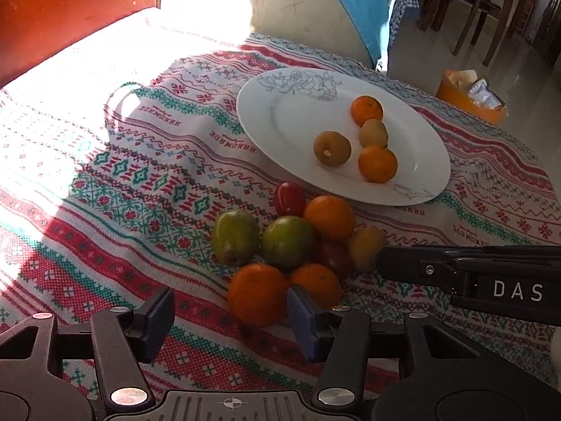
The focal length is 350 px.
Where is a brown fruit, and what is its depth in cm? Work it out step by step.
Location: (331, 149)
Opposite edges: (332, 131), (332, 166)
Size in the image = 166 - 131 = 35 px
Real size: about 2.7 cm
Depth = focal length * real size / size in the image = 350 * 2.7 / 35 = 27.0 cm
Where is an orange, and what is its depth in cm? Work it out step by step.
Location: (329, 213)
Opposite edges: (314, 199), (350, 235)
Size in the image = sqrt((350 - 314)^2 + (235 - 199)^2) = 51 px
Real size: about 3.1 cm
Depth = focal length * real size / size in the image = 350 * 3.1 / 51 = 21.3 cm
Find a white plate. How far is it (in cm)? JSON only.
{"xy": [284, 106], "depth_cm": 31.7}
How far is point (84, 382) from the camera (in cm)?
14.6
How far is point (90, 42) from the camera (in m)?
0.347
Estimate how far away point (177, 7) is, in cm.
45.9
